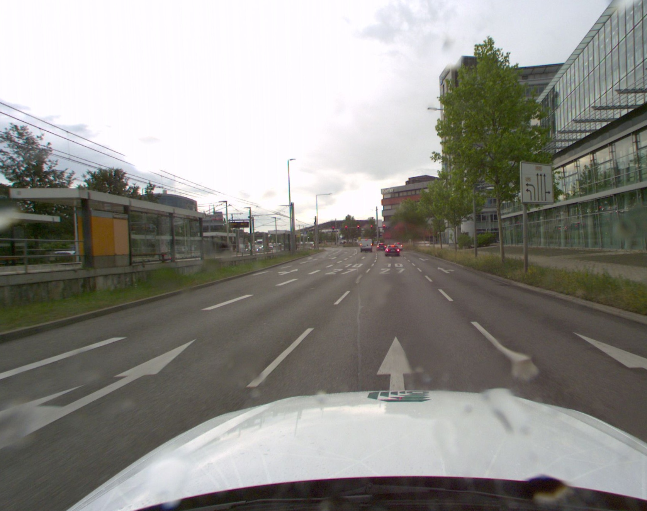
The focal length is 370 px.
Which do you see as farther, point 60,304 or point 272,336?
point 60,304

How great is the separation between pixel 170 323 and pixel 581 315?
8668mm

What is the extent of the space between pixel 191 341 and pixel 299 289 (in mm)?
7854

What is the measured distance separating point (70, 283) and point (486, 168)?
17814 mm

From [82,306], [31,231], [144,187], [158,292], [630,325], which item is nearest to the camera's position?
[630,325]

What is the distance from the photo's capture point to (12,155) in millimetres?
43283

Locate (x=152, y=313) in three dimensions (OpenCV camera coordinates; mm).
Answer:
(-4110, 1408, 10333)

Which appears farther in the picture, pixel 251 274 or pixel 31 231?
pixel 31 231

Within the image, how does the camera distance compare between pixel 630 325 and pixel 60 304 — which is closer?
pixel 630 325

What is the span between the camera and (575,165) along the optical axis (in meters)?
27.8

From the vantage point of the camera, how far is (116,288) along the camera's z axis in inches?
608

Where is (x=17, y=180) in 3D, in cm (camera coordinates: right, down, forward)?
(-2992, -745, 4397)

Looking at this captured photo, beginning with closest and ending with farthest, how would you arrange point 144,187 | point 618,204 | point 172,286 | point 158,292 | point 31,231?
point 158,292, point 172,286, point 618,204, point 31,231, point 144,187

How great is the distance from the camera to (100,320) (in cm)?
980

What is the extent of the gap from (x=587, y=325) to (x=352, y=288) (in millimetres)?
8910

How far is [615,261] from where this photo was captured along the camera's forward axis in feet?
51.2

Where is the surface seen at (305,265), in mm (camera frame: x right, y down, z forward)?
(-1210, 788, 31422)

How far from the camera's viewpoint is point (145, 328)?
8174 millimetres

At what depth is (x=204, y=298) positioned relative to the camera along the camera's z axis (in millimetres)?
12909

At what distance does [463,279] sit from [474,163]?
18.2ft

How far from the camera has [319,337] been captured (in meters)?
6.65

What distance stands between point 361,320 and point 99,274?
1072 centimetres

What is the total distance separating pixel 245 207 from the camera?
34.5 metres
